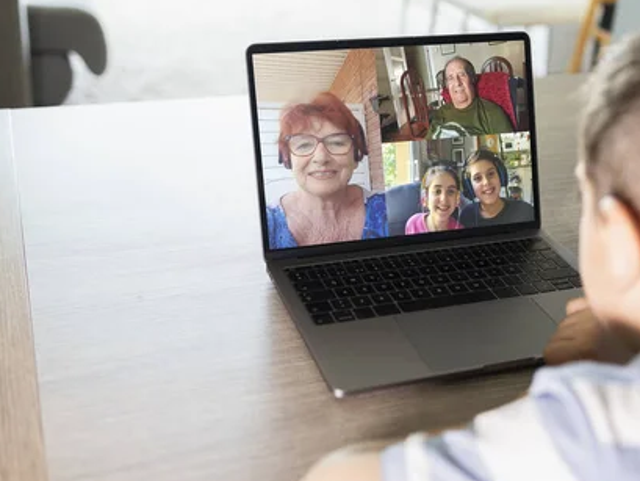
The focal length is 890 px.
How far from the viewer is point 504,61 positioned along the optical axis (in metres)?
0.93

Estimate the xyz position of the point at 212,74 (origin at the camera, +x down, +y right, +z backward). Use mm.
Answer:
(-615, -400, -3299)

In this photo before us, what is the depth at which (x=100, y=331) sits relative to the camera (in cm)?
75

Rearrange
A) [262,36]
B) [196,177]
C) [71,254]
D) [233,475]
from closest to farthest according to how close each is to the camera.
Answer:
[233,475] → [71,254] → [196,177] → [262,36]

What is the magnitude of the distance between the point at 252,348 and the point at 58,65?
2025mm

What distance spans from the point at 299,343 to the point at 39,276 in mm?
259

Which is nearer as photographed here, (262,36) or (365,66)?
(365,66)

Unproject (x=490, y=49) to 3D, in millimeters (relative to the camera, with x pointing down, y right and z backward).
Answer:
(-200, 179, -922)

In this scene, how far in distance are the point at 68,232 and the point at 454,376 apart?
430 millimetres

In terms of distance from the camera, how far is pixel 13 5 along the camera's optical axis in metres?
2.28

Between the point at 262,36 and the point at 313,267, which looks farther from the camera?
the point at 262,36

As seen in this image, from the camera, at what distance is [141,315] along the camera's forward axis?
778mm

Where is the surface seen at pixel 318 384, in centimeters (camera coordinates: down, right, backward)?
(11, 0, -70)

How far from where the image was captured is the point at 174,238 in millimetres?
909

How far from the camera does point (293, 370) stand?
28.1 inches

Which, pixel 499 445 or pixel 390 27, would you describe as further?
pixel 390 27

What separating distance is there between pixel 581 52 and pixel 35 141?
2.05m

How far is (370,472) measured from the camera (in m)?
0.54

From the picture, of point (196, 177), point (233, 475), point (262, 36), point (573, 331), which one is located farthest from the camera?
point (262, 36)

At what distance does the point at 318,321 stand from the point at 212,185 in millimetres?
325

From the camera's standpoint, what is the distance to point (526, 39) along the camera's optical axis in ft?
3.06

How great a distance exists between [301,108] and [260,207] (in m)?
0.10

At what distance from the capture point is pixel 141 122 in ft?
3.94
